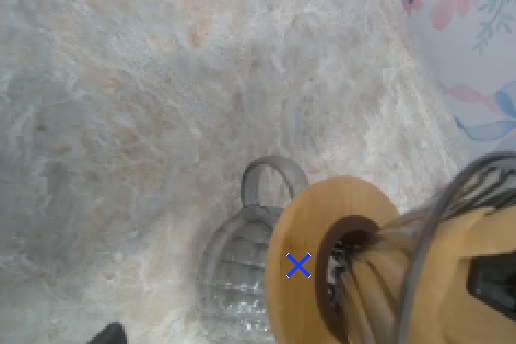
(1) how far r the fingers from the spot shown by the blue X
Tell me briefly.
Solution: 0.040 metres in a straight line.
